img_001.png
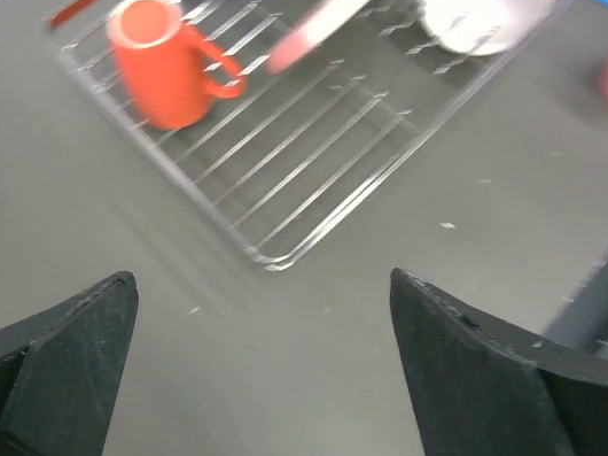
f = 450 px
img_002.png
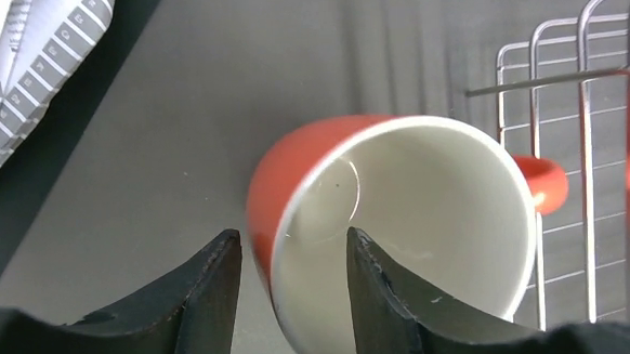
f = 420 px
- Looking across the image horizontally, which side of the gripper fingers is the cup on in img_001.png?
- Left
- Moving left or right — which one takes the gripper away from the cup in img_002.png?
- Left
